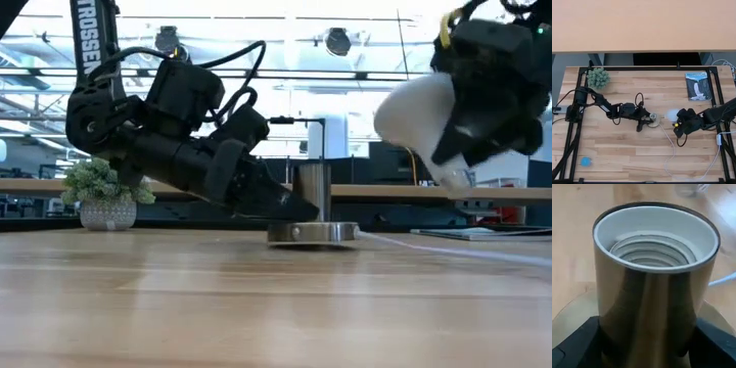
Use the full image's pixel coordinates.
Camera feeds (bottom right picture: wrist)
How far is the spot at column 556, row 352 from the socket at pixel column 655, row 292 in centimetres? Answer: 3.4 cm
What's farther from the viewpoint: the spot at column 713, row 213 or the socket at pixel column 655, row 292? Answer: The spot at column 713, row 213
What distance is the spot at column 556, row 352 from the camera at in centimetres? Answer: 6.8 cm
What's the camera depth reading for the spot at column 572, row 340 in centimetres? Answer: 7.7 cm
So how far away from us is the spot at column 624, row 312 in this picture in centimetres? Answer: 7.4 cm
